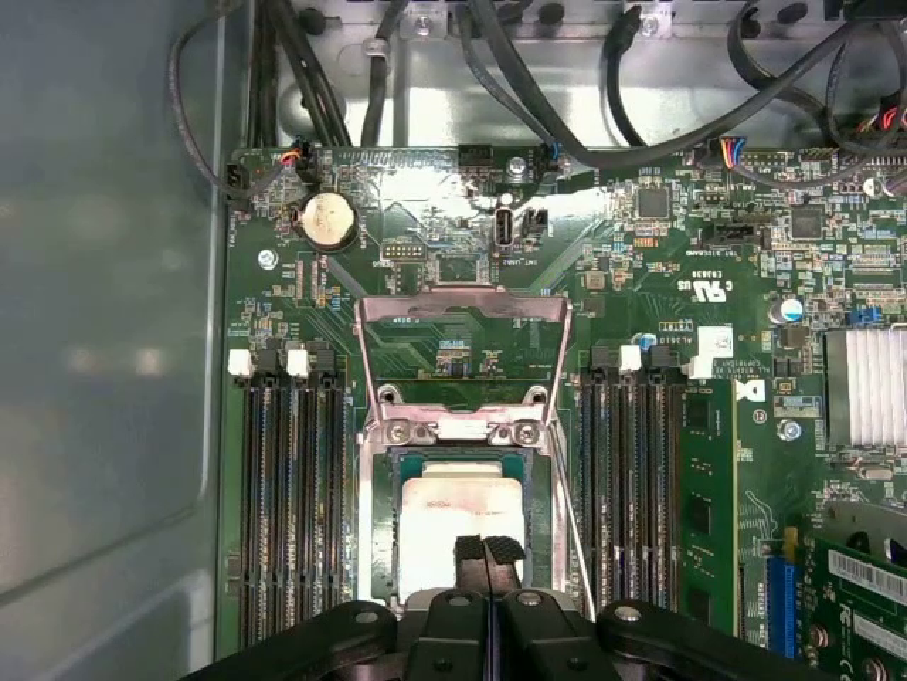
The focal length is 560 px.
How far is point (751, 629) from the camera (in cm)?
20.2
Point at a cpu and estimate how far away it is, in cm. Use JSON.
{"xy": [457, 512], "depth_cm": 19.8}
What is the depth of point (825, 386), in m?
0.207
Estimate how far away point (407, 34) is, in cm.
23.1
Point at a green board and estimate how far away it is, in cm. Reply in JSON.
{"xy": [427, 213], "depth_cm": 21.4}
